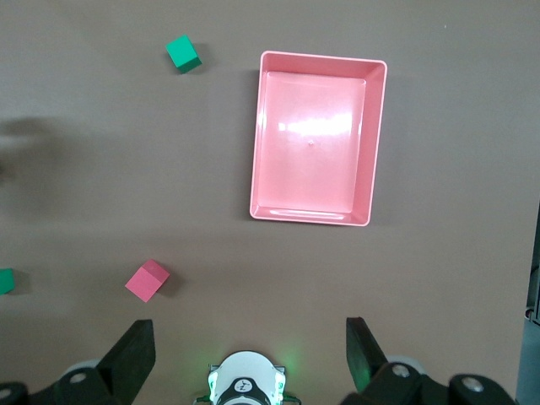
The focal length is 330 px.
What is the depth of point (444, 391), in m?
0.100
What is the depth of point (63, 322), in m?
0.785
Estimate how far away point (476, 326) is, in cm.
79.2
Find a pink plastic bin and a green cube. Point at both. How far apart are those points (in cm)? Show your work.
Pink plastic bin: pixel (319, 107), depth ≈ 72.2 cm
Green cube: pixel (180, 50), depth ≈ 65.8 cm
Difference across the image ≈ 30.6 cm
Depth difference = 72.2 − 65.8 = 6.4 cm
Straight-line distance = √(difference across the image² + depth difference²) = √(30.6² + 6.4²) = 31.3 cm
